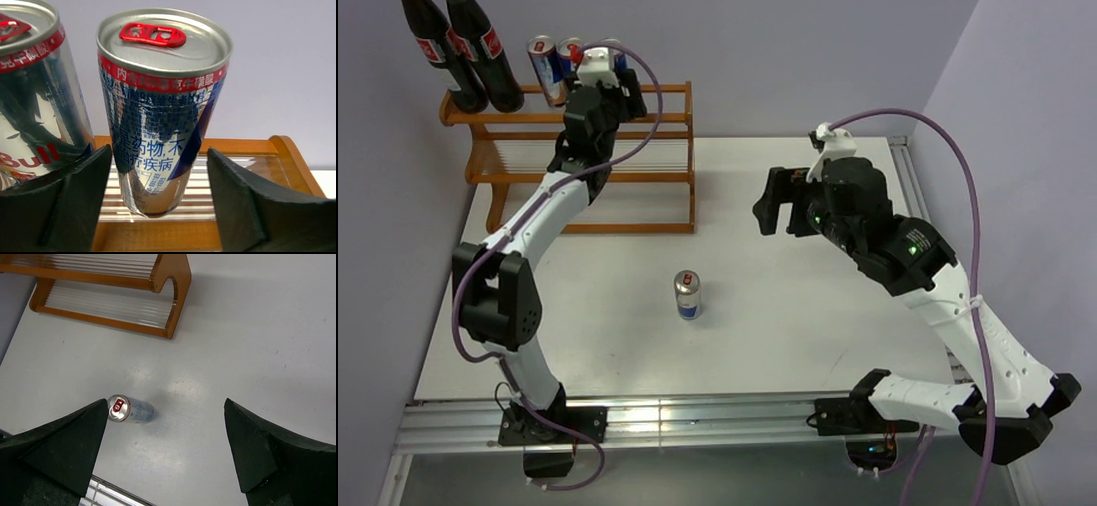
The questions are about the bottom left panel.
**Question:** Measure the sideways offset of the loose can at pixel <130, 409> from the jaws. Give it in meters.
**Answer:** left 0.073 meters

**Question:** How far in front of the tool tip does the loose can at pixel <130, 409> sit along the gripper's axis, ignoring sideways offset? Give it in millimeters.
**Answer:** about 119 millimeters

